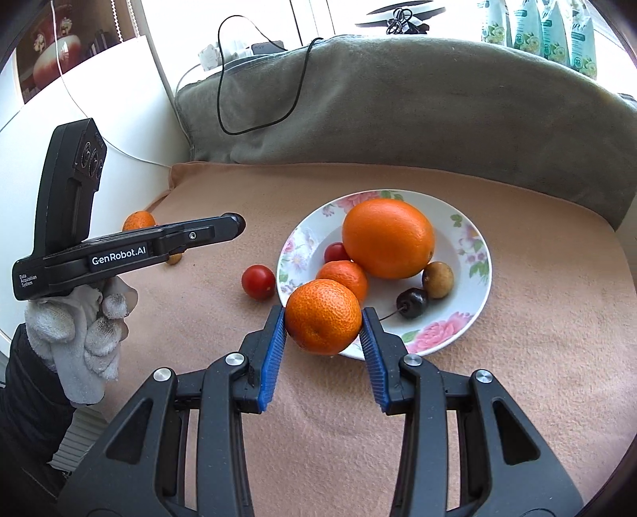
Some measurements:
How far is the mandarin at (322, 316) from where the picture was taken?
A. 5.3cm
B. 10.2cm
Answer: B.
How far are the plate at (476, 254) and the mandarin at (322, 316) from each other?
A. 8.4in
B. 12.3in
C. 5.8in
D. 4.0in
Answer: C.
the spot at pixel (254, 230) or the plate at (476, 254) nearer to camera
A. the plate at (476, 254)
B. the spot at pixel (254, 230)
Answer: A.
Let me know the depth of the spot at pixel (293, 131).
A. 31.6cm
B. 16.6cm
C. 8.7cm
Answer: A.
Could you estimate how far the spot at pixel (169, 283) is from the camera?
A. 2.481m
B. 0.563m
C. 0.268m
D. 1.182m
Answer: C.
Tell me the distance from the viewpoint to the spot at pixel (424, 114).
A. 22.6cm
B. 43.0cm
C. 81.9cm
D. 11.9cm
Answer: A.
